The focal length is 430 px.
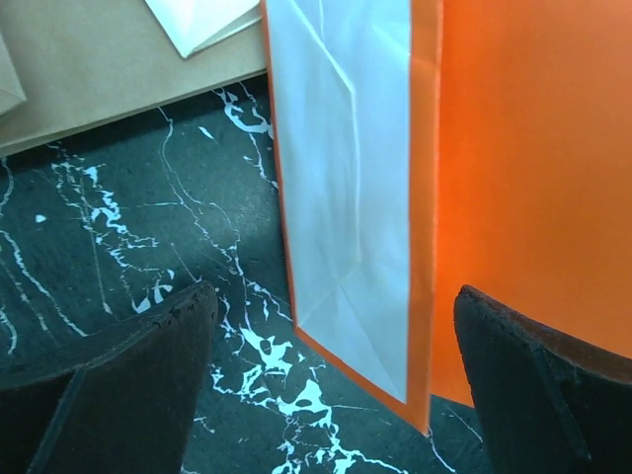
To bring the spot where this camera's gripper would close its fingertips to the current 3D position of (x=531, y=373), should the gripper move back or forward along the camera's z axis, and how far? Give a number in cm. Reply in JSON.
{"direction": "back", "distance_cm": 6.2}

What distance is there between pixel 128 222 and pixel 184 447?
162mm

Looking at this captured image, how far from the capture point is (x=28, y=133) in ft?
0.674

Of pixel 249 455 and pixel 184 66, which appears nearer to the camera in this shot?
pixel 184 66

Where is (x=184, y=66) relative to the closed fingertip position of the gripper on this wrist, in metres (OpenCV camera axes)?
(-0.072, -0.105, 0.069)

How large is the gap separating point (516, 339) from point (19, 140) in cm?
22.4

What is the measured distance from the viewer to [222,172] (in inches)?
10.20

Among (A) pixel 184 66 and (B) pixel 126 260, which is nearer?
(A) pixel 184 66

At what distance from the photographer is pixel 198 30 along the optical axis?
213 millimetres

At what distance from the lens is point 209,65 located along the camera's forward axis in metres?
0.220

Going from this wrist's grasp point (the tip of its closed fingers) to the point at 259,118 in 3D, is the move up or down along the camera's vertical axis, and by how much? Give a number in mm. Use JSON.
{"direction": "up", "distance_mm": 91}

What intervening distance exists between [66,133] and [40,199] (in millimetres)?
50

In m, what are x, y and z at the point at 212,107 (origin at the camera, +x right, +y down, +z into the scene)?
(-0.061, -0.077, 0.258)

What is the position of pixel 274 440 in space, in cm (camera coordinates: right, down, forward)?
(-2.5, 12.5, 26.2)

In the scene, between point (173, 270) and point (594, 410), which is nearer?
point (594, 410)

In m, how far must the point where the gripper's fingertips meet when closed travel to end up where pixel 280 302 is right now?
0.120

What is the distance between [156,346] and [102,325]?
0.553 ft

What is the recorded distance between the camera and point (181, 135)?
25.6 centimetres

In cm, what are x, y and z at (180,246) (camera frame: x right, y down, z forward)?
(-7.9, 0.6, 25.5)

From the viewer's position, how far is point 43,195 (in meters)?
0.244

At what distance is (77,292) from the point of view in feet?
0.807

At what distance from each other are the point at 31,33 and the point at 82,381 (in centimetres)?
20.8

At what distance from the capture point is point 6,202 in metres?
0.241

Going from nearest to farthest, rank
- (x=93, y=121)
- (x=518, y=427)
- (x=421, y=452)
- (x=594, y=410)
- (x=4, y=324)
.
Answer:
(x=594, y=410) → (x=518, y=427) → (x=93, y=121) → (x=4, y=324) → (x=421, y=452)

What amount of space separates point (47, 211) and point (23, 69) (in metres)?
0.075

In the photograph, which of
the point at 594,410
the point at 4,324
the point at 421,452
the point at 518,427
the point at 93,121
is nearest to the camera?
the point at 594,410

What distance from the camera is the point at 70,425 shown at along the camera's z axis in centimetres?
7.1
